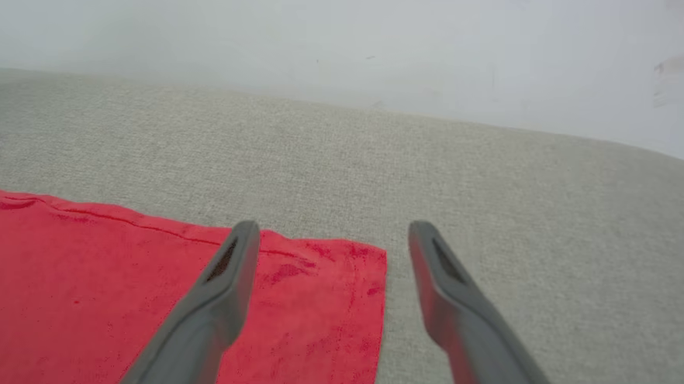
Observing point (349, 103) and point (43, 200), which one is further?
point (349, 103)

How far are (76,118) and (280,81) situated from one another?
0.307 m

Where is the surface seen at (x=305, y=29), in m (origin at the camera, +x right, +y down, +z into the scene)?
(-0.049, -0.216, 0.511)

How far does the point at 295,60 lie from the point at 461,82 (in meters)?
0.229

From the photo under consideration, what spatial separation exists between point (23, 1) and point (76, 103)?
1.311 feet

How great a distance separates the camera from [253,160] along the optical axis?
26.9cm

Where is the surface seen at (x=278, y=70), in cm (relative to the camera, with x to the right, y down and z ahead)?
(-9.1, -17.5, 55.3)

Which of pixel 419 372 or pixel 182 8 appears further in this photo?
pixel 182 8

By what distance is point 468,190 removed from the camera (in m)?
0.262

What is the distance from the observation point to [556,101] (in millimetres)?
513

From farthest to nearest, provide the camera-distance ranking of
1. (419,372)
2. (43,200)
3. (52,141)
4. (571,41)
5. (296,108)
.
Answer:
(571,41) > (296,108) > (52,141) > (43,200) > (419,372)

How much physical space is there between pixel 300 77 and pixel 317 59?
0.123 ft

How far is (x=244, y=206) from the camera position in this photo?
230 mm

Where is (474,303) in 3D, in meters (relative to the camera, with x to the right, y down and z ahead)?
(0.027, 0.023, 0.076)

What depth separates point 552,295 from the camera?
199 mm

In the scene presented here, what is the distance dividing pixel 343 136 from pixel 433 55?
26.4 centimetres

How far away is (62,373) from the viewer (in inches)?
5.66

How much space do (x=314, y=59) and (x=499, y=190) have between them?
356mm

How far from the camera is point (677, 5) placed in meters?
0.422

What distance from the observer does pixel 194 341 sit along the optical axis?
7.2 cm

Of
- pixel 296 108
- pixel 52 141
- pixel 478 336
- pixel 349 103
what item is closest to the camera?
pixel 478 336

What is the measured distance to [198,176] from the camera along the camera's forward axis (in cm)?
25.1

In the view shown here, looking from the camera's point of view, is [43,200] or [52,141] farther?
[52,141]
